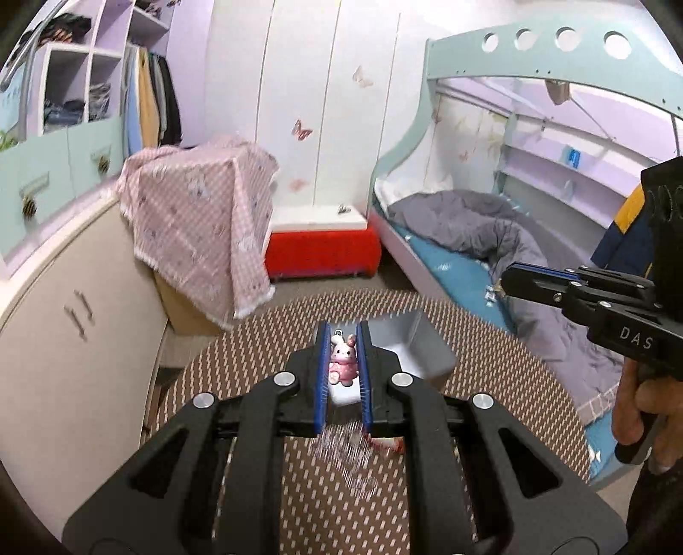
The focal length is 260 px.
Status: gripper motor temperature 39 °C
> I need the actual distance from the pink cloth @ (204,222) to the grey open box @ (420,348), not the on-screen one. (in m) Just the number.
0.844
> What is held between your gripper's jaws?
A small pink animal figure
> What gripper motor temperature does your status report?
39 °C
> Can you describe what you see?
My gripper is over a brown patterned table with a grey open box on it, in a bedroom with a bed, cabinets, hanging clothes and butterfly decorations on the wall, while a hand holds another gripper on the right.
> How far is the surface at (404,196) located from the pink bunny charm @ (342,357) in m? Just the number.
1.630
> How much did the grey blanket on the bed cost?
I can't tell its price from a photo.
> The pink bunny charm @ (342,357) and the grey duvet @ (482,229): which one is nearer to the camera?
pink bunny charm
